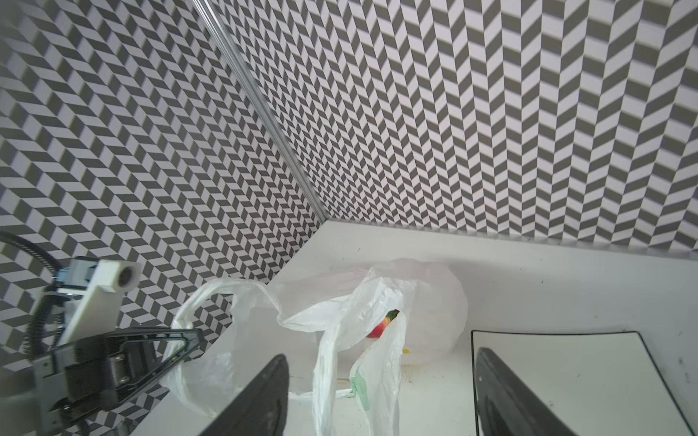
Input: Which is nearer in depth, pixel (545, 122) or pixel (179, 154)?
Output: pixel (545, 122)
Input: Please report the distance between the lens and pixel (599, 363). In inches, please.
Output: 12.6
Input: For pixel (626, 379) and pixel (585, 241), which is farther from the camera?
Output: pixel (585, 241)
